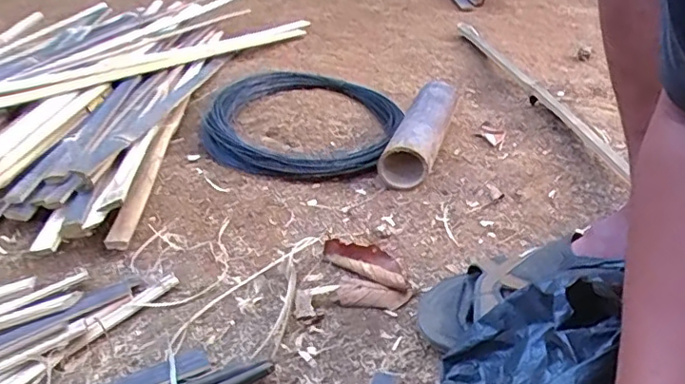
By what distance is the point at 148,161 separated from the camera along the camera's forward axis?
0.82m

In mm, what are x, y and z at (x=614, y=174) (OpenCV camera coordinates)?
(357, -23, 752)

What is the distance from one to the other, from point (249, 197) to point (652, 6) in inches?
20.77

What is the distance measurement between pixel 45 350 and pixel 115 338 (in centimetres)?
6.4

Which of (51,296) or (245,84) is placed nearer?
(51,296)

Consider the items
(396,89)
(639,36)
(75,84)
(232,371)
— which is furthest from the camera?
(396,89)

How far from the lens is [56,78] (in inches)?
38.02

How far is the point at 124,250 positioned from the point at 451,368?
0.43 meters

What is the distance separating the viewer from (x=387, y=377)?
20.47 inches

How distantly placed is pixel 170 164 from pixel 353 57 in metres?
0.56

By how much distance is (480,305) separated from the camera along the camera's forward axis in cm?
53.3

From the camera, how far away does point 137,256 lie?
68.9cm

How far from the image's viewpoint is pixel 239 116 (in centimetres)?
94.2

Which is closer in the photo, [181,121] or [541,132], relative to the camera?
[541,132]

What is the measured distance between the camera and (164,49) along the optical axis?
118.5 cm

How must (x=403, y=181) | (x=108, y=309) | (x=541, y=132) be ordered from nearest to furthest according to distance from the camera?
(x=108, y=309), (x=403, y=181), (x=541, y=132)

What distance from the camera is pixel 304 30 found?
57.06 inches

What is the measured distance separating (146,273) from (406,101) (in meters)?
0.60

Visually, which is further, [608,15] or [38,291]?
[38,291]

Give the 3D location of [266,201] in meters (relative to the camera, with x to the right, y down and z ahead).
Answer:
(-0.103, 0.012, 0.780)

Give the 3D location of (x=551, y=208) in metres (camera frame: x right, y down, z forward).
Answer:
(0.257, 0.020, 0.704)

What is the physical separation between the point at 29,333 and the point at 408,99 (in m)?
0.73

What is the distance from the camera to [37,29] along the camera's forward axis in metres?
1.33
